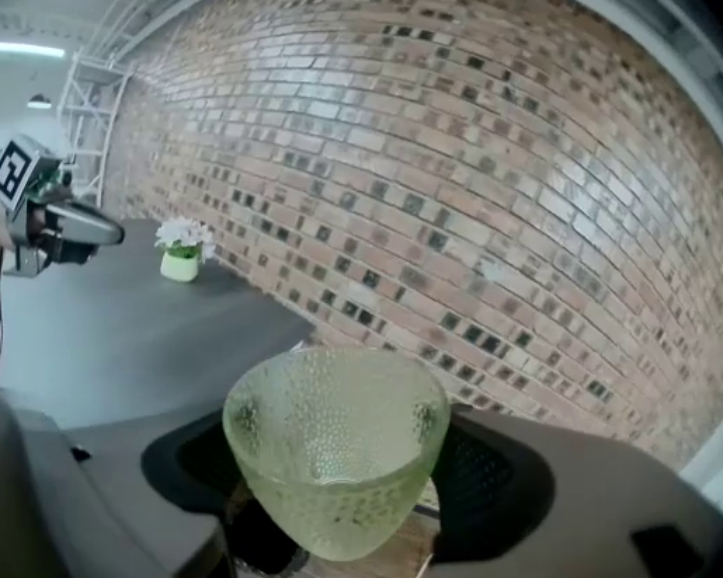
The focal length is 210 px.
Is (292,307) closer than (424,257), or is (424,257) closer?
(424,257)

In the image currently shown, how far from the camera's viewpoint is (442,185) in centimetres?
52.5

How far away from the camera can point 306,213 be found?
2.105 feet

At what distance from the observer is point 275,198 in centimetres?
65.8

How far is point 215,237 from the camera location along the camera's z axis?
0.77 meters

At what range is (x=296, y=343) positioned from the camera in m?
0.59

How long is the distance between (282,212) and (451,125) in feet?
1.88

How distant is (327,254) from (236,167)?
521mm

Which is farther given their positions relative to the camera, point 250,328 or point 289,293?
point 289,293

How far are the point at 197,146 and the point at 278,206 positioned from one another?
608mm

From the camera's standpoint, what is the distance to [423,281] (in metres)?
0.59

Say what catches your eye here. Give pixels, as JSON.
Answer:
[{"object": "pale green dimpled glass cup", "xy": [337, 456]}]

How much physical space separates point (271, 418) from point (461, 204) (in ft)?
1.99

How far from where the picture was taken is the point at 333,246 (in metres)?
0.64

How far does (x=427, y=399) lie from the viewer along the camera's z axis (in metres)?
0.08

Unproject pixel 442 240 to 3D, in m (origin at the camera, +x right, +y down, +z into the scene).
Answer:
(0.221, -0.131, 0.557)

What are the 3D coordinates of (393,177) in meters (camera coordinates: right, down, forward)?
(0.093, -0.309, 0.553)

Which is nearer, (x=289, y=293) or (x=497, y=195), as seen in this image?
(x=497, y=195)
